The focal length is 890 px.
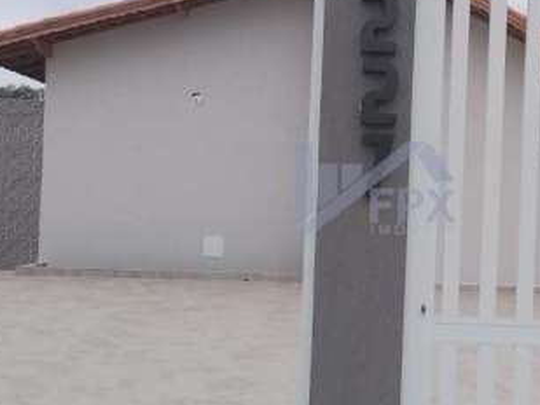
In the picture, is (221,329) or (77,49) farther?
(77,49)

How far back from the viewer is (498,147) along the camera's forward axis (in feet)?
11.4

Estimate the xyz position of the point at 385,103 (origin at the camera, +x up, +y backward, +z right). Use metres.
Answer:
(0.39, -3.47, 0.45)

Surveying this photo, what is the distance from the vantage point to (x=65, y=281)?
583 inches

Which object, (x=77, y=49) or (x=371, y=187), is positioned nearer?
(x=371, y=187)

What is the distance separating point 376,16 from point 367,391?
1.50 meters

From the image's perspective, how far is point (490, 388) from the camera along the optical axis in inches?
137

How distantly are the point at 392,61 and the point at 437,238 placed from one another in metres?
0.74

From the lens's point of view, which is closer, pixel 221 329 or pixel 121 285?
pixel 221 329

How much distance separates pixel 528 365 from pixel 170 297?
1003cm

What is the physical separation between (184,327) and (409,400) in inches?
296

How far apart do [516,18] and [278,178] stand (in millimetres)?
5293

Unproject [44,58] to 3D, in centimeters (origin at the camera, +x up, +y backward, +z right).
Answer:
(247, -1580, -382)

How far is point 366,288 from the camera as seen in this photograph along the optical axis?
355cm

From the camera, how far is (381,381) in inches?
140

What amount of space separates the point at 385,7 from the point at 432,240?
0.94 metres

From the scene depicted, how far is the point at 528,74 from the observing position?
3.48 metres

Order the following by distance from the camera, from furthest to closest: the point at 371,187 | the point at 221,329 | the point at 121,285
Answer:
the point at 121,285
the point at 221,329
the point at 371,187

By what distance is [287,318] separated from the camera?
11544 millimetres

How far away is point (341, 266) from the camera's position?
357 centimetres

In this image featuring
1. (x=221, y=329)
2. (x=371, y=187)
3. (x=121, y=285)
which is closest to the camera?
(x=371, y=187)

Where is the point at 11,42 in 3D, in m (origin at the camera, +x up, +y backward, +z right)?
(2.62, -15.17, -4.19)

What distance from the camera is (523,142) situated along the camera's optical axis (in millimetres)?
3564
